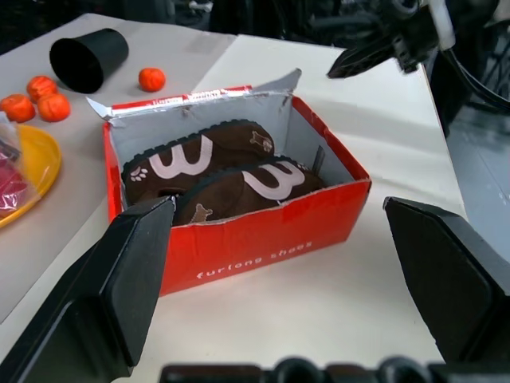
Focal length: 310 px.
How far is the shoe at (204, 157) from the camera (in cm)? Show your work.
True size ≈ 14.5 cm
Edge pixels: (125, 187), (268, 134)
Size in the image = √((268 − 125)² + (187 − 134)²) = 153 px
Distance from the camera = focal length × true size / size in the image = 310 × 14.5 / 153 = 29.4 cm
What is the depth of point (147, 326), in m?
0.076
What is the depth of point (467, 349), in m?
0.065
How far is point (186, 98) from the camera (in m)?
0.308
